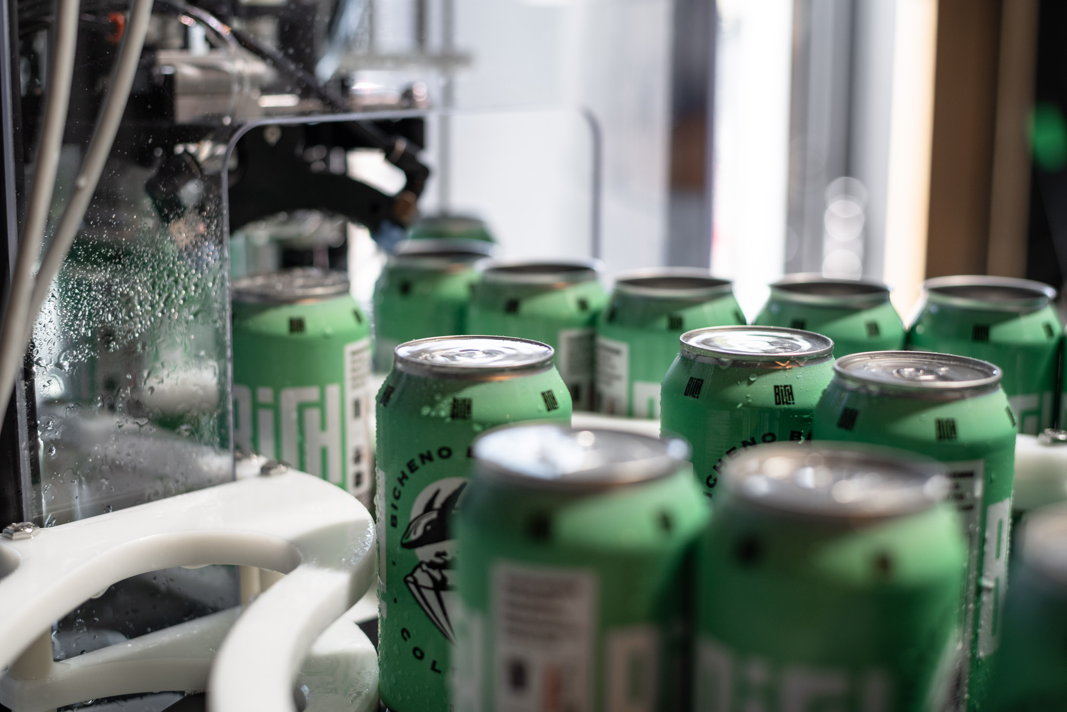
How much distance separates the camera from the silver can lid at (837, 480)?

0.457 m.

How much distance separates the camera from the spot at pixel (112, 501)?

0.622 m.

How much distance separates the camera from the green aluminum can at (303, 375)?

0.682 m.

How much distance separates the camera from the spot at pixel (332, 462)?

0.698 m.

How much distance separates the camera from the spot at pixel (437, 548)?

0.547 m.

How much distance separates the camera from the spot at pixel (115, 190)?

0.613 m.

